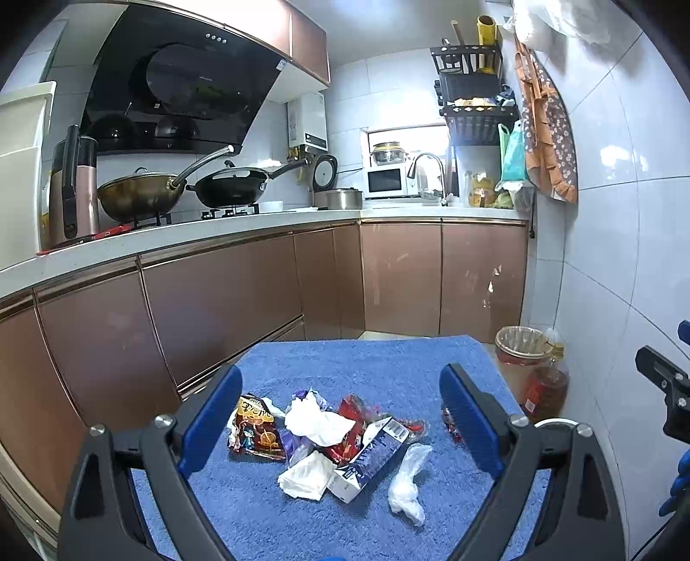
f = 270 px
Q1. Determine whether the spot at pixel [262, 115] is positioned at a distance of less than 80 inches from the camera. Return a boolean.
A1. True

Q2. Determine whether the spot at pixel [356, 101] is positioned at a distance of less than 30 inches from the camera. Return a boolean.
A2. False

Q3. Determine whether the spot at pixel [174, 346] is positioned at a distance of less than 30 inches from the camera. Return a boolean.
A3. True

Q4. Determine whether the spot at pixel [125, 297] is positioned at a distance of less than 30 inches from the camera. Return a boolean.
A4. True

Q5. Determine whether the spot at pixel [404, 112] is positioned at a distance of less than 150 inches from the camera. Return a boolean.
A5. True

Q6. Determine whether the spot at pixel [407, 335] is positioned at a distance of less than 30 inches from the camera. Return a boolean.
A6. False

